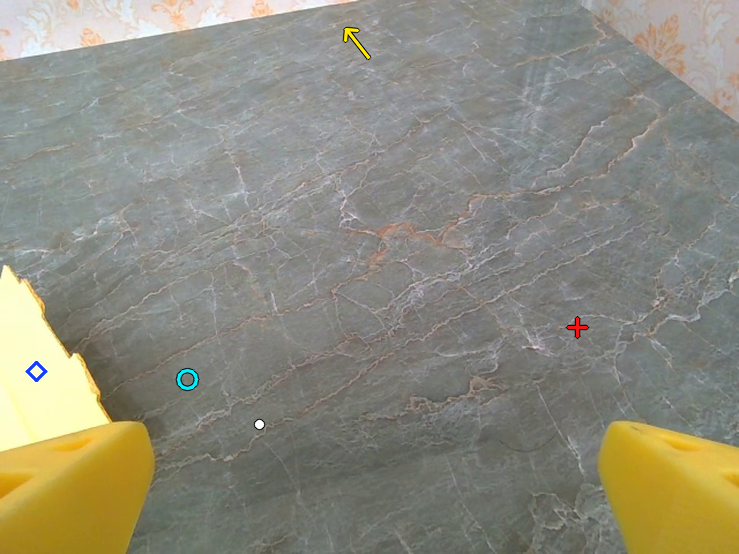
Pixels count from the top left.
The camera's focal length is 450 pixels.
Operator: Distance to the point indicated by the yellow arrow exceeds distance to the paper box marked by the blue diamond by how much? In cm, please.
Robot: 18.6
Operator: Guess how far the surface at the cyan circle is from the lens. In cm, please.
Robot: 17.2
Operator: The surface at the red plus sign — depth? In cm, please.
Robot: 17.6
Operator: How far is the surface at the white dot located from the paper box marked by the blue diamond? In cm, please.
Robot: 8.1
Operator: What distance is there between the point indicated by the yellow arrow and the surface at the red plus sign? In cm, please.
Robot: 28.6
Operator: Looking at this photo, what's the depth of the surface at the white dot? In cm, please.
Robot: 15.9
